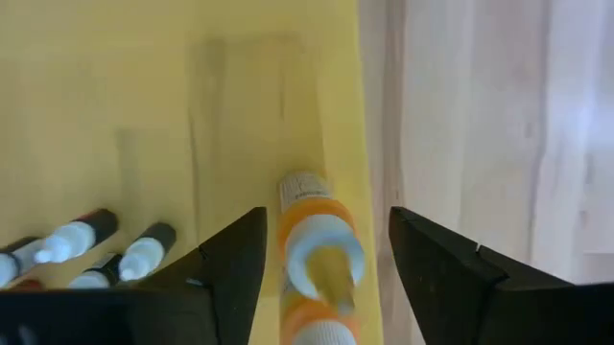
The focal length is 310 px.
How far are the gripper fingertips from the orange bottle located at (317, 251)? roughly 11 mm
